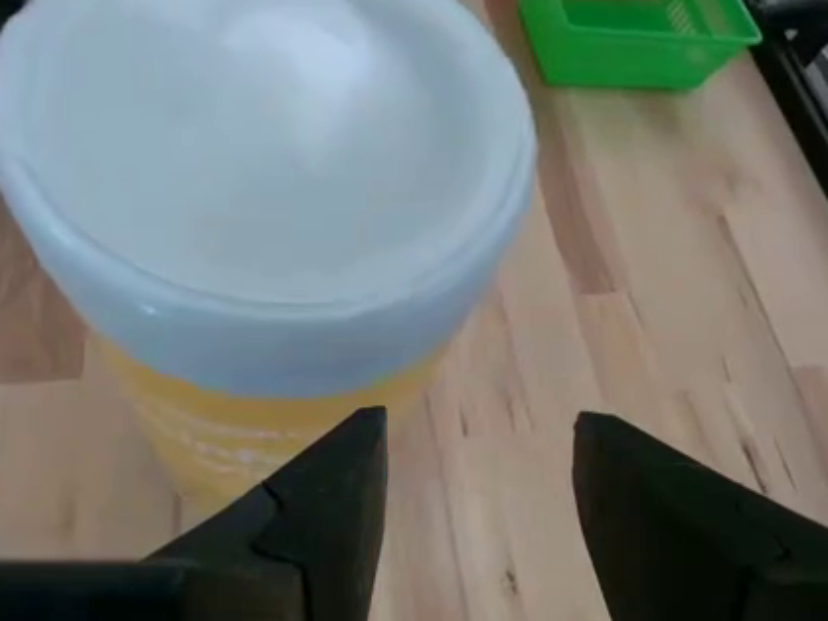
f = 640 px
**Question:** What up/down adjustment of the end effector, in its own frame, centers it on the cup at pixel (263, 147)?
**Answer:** Up by 44 mm

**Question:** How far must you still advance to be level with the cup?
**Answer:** 28 mm

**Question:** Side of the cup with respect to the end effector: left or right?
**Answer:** Left

